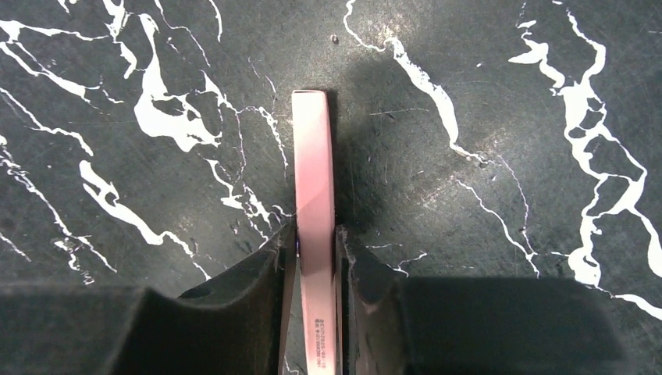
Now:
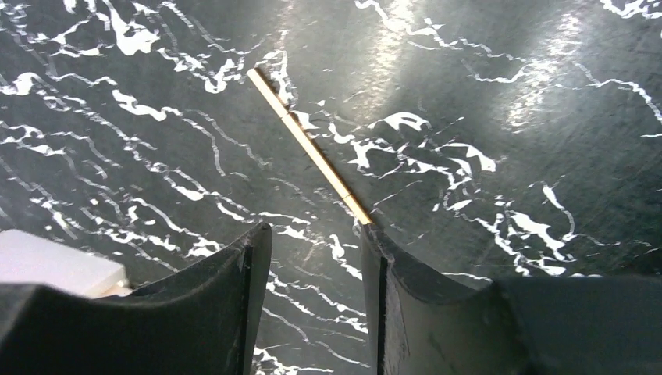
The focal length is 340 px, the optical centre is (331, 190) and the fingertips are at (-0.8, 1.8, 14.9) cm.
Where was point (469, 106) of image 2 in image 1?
out of view
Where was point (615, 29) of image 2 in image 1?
out of view
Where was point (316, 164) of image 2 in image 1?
out of view
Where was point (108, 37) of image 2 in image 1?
[122, 87]
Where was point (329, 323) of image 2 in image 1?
out of view
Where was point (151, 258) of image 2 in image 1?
out of view
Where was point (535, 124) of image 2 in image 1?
out of view
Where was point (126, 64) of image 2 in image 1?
[132, 142]
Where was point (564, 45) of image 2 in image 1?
out of view
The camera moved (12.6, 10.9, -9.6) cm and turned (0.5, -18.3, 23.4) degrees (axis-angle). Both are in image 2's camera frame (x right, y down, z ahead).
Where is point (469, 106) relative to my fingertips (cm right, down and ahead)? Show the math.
In image 1: out of view, so can't triangulate
Estimated depth ≈ 21.1 cm
Right of the camera = (x − centre x) × depth / focal length = (469 − 331) × 21.1 / 340 = 8.6 cm
Down from the camera = (y − centre y) × depth / focal length = (106 − 190) × 21.1 / 340 = -5.2 cm
From the fingertips = (right, down, depth) − fingertips = (8.6, -5.2, 21.1) − (-0.8, 1.8, 14.9) = (9.4, -7.0, 6.2) cm
Is that point where the fingertips would close? no
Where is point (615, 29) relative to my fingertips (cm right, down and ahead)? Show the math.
In image 1: out of view, so can't triangulate
Estimated depth ≈ 17.8 cm
Right of the camera ≈ 15.1 cm
Down from the camera ≈ -8.6 cm
From the fingertips = (right, down, depth) − fingertips = (15.1, -8.6, 17.8) − (-0.8, 1.8, 14.9) = (15.9, -10.4, 2.9) cm
Is that point where the fingertips would close? no
